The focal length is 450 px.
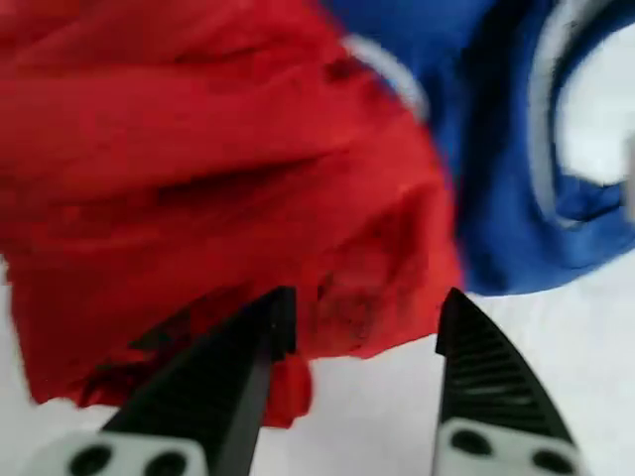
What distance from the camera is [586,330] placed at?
0.19m

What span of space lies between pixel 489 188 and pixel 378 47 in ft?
0.20

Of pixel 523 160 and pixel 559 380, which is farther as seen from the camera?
pixel 559 380

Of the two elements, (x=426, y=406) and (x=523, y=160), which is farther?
(x=426, y=406)

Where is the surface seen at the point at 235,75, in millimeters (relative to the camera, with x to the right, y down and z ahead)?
(-24, -47, 131)

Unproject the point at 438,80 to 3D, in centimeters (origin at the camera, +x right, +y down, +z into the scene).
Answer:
(4.1, -5.4, 15.3)

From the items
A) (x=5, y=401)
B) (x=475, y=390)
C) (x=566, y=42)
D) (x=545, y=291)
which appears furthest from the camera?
(x=5, y=401)

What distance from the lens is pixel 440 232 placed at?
0.16 metres

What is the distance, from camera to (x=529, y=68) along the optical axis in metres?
0.15

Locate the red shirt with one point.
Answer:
(199, 148)

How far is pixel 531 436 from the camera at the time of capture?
3.06 inches

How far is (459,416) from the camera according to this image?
3.28 inches

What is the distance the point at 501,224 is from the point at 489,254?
0.01 meters

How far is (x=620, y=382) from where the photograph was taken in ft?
0.62

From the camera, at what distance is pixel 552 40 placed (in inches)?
5.74

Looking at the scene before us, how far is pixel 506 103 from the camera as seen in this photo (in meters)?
0.15

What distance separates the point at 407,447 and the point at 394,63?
166 mm

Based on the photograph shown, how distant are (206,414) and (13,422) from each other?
0.712ft
